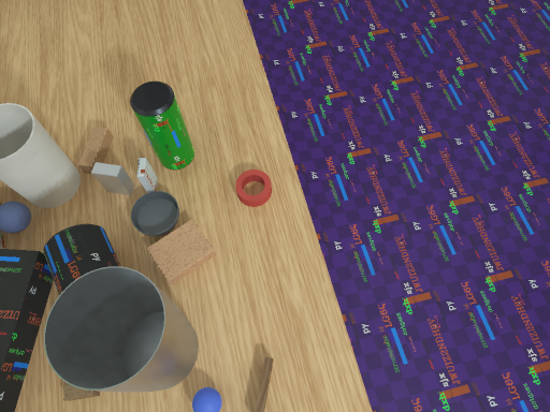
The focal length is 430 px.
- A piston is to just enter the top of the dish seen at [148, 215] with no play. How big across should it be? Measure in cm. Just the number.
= 6.2
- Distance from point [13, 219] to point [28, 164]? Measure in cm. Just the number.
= 9.2
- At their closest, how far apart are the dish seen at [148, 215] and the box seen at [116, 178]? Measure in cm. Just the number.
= 2.4
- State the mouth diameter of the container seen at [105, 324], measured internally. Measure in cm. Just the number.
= 9.8
